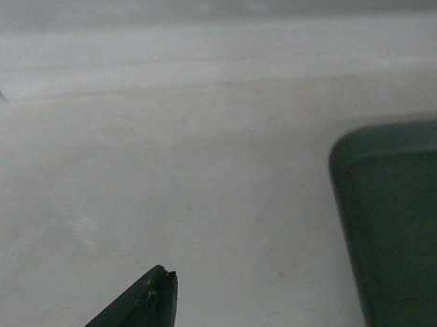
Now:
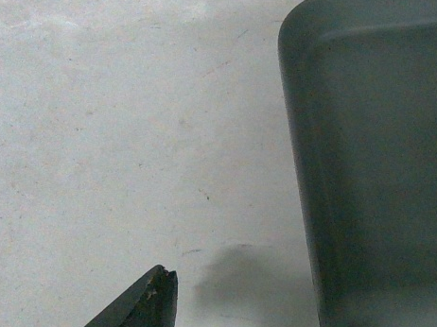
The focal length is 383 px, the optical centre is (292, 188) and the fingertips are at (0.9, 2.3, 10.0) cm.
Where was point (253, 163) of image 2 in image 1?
[311, 250]
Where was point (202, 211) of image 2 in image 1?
[278, 284]
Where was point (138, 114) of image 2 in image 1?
[224, 211]
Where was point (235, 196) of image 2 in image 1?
[301, 274]
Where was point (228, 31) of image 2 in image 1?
[284, 149]
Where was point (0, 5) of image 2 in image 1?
[112, 123]
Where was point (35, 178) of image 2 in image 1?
[154, 257]
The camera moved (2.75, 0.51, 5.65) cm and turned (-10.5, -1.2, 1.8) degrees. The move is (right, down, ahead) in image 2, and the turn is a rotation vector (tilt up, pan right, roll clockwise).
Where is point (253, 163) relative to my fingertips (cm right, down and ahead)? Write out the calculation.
Same point in image 1: (311, 250)
Lens distortion: small
Without the rotation = (311, 250) rotated by (10.5, 1.2, -1.8) degrees = (320, 179)
Disparity in x = 320 - 253 = 67 px
Pixels from centre = 320 - 292 = 28 px
Depth = (focal length * move right - pixels from centre * move ahead) / disparity = (383 * 2.75 - 28 * 5.65) / 67 = (1053.25 - 158.2) / 67 = 895.05 / 67 = 13.4 cm
Right of the camera = (x - centre x) * depth / focal length = (253 - 292) * 13.4 / 383 = -1.4 cm
Down from the camera = (y - centre y) * depth / focal length = (163 - 188) * 13.4 / 383 = -0.9 cm
From the fingertips = (right, down, depth) - fingertips = (-1.4, -0.9, 13.4) - (0.9, 2.3, 10.0) = (-2.3, -3.2, 3.4) cm
Is that point where the fingertips would close? no
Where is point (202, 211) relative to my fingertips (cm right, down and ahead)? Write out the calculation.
Same point in image 1: (278, 284)
Lens distortion: small
Without the rotation = (278, 284) rotated by (10.5, 1.2, -1.8) degrees = (288, 212)
Disparity in x = 288 - 202 = 86 px
Pixels from centre = 288 - 292 = -4 px
Depth = (focal length * move right - pixels from centre * move ahead) / disparity = (383 * 2.75 - (-4) * 5.65) / 86 = (1053.25 - (-22.6)) / 86 = 1075.85 / 86 = 12.5 cm
Right of the camera = (x - centre x) * depth / focal length = (202 - 292) * 12.5 / 383 = -2.9 cm
Down from the camera = (y - centre y) * depth / focal length = (211 - 188) * 12.5 / 383 = 0.8 cm
From the fingertips = (right, down, depth) - fingertips = (-2.9, 0.8, 12.5) - (0.9, 2.3, 10.0) = (-3.8, -1.5, 2.5) cm
Is that point where the fingertips would close? no
